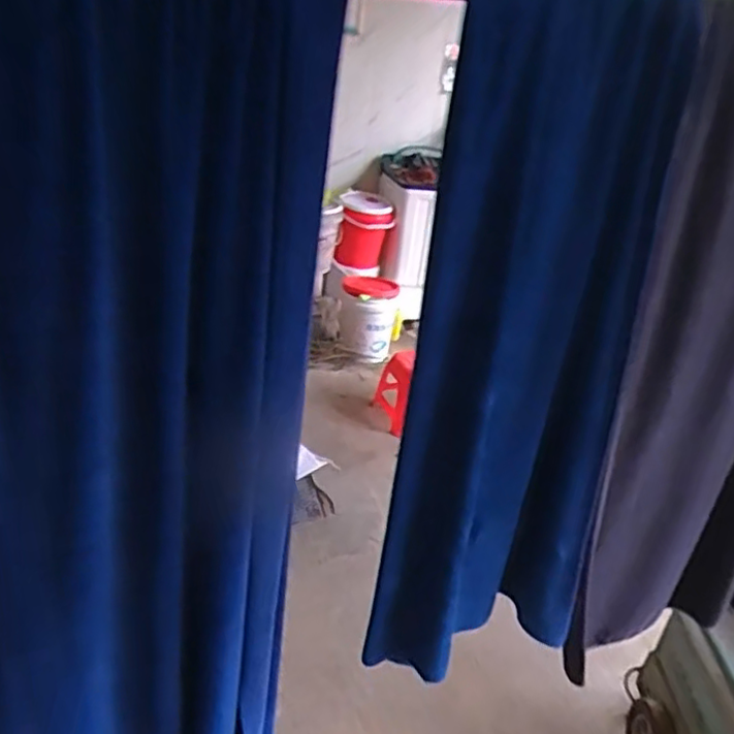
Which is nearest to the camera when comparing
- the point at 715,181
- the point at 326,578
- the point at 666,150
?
the point at 666,150

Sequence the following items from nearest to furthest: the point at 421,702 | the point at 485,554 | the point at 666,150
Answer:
1. the point at 666,150
2. the point at 485,554
3. the point at 421,702

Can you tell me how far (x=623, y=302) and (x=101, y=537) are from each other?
0.63 metres

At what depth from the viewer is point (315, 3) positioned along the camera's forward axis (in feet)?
1.51

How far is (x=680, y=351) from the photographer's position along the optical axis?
2.755 feet

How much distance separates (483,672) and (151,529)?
5.228ft

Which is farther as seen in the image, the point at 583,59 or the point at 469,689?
the point at 469,689

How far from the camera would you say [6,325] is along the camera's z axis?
2.071 feet

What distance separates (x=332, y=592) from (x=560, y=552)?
140.6 centimetres

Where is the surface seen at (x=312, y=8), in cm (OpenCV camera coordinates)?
(-3.8, -25.1, 46.0)

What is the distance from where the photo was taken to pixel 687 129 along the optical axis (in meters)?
0.62

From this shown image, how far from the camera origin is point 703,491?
96.8cm

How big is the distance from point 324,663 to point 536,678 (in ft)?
2.03

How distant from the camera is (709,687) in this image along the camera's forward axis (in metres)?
1.60

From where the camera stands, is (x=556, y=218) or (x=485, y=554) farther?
(x=485, y=554)

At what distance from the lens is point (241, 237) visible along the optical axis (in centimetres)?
57.5

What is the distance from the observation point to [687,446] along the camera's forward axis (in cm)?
92.1

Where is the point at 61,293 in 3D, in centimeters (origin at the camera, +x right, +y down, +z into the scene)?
(-28.3, -6.8, 62.6)

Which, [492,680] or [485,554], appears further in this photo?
[492,680]

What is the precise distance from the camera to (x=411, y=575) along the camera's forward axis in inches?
33.52

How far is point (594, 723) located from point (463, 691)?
36.4cm

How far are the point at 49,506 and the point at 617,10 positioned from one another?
2.423 ft

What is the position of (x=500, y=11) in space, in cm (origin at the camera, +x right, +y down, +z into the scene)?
(10.6, -28.3, 52.3)
